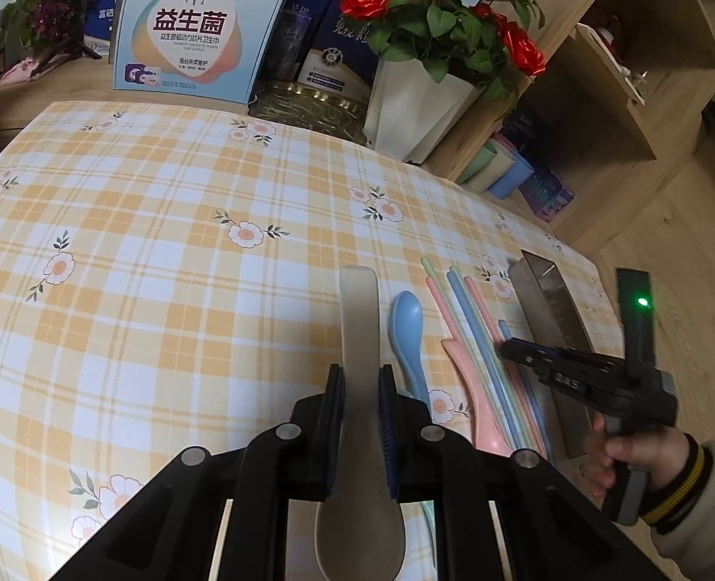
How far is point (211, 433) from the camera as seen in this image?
0.159 m

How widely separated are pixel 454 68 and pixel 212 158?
33.3 cm

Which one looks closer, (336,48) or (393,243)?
(393,243)

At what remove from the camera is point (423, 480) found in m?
0.066

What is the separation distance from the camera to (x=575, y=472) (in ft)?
0.841

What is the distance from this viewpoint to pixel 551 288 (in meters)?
0.415

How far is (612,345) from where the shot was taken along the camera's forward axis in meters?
0.485

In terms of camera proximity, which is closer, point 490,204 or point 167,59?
point 167,59

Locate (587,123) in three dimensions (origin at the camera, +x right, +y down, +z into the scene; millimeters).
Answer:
(628, -457, 586)

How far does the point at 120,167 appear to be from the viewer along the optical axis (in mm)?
230

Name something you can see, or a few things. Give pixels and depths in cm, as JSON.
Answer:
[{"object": "green-gold tray", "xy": [306, 104], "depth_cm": 50.7}, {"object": "white pot", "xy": [412, 102], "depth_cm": 39.2}]

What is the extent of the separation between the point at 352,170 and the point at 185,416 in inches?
13.31

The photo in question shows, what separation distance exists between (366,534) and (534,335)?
342 mm

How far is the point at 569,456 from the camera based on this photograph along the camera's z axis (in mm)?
264

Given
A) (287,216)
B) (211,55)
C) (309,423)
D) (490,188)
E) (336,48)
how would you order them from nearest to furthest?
1. (309,423)
2. (287,216)
3. (211,55)
4. (336,48)
5. (490,188)

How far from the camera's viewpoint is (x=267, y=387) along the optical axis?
0.632 ft

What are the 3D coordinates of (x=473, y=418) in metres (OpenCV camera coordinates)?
(0.103, 0.113, 0.247)

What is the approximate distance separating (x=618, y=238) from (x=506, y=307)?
597 mm
